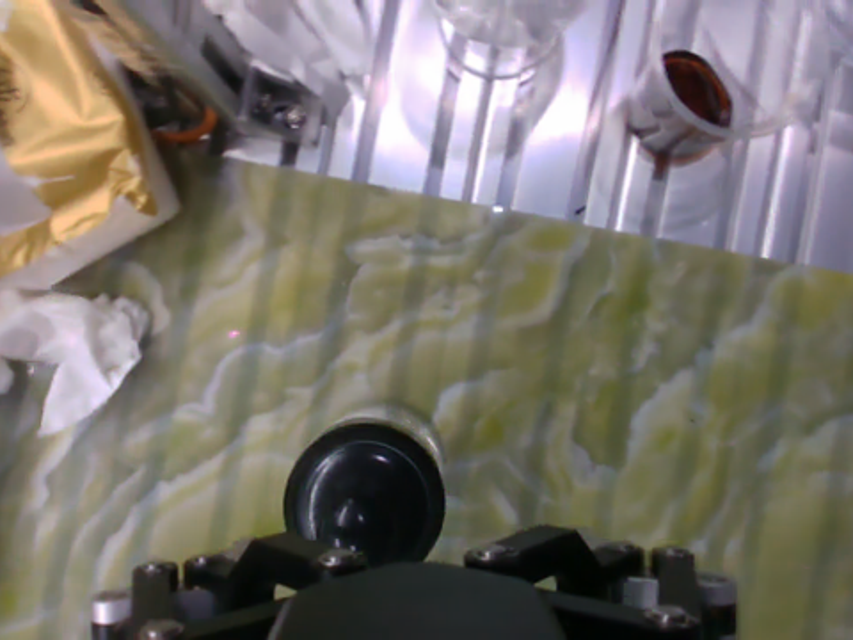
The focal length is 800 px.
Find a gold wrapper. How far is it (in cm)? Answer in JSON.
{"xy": [25, 123], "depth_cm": 35.8}
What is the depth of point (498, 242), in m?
0.427
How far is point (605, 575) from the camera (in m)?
0.153
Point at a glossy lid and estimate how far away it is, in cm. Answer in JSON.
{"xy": [363, 495], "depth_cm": 28.4}
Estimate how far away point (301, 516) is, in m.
0.303
